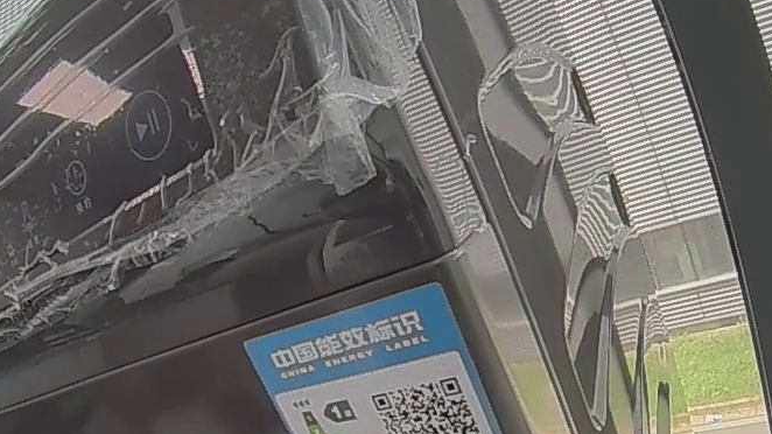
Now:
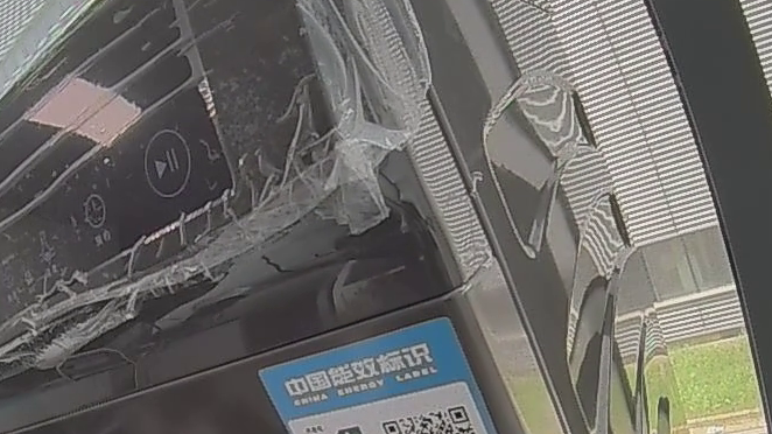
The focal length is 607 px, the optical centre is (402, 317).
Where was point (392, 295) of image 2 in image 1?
[381, 259]
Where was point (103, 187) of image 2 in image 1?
[83, 152]
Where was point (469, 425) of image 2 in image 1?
[461, 397]
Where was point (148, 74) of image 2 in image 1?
[129, 34]
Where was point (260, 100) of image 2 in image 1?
[242, 56]
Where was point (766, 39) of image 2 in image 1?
[768, 19]
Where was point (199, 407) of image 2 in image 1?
[197, 391]
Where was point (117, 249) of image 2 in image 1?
[97, 216]
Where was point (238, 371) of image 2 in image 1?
[225, 342]
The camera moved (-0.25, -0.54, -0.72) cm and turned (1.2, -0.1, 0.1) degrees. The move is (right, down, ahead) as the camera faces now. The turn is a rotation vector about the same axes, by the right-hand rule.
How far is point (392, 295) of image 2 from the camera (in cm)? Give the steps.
In image 1: (381, 259)
Lens distortion: small
With the camera's turn undone = (381, 259) rotated by (-1.2, 0.1, -0.1) degrees = (382, 272)
Shift in y = 272 - 295 = -23 px
Pixels from centre = 272 - 317 = -45 px
Depth = (focal length * move down - pixels from centre * move ahead) / shift = (607 * (-0.54) - (-45) * (-0.72)) / (-23) = (-327.78 - 32.4) / (-23) = -360.18 / (-23) = 15.7 cm
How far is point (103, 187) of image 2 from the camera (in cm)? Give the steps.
In image 1: (83, 152)
Lens distortion: too large to triangulate
Estimated depth: about 17.6 cm
